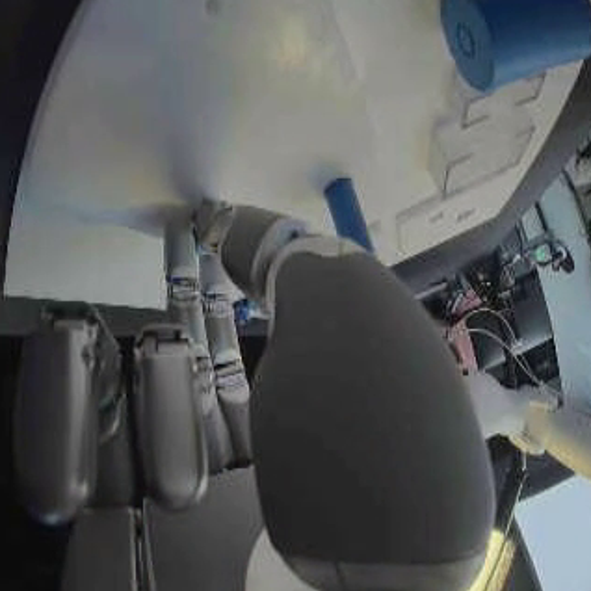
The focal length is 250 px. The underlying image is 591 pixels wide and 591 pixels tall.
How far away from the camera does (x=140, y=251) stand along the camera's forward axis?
135 mm

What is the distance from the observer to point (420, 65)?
8.7 centimetres

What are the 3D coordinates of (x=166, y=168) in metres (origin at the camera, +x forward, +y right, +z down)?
(0.094, -0.055, -0.045)

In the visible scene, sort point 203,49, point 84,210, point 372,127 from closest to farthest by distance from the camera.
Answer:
point 203,49
point 84,210
point 372,127

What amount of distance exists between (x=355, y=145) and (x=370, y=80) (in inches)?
1.37

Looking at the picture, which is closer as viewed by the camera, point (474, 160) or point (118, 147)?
point (118, 147)

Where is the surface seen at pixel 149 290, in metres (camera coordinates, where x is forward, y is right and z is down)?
(0.183, -0.120, -0.005)

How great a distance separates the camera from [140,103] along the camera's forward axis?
0.07m

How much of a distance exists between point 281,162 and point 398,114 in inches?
2.51

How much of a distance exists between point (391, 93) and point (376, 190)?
0.07 m

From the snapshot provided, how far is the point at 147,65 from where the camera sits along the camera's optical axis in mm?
56

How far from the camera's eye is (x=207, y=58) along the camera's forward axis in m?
0.06

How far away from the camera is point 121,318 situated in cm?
22.6

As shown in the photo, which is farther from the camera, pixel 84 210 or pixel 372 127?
pixel 372 127

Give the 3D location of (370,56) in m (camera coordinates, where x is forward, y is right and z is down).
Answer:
(0.081, 0.031, -0.076)

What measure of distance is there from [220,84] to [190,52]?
0.01 m

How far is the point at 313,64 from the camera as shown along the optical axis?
79 mm

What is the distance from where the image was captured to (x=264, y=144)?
0.347 ft

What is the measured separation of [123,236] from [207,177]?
5.7cm

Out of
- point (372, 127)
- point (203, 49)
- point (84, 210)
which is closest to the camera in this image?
point (203, 49)

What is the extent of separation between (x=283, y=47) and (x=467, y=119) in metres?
0.10

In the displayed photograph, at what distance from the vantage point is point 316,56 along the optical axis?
76 millimetres

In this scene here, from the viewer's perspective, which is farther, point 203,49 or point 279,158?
point 279,158
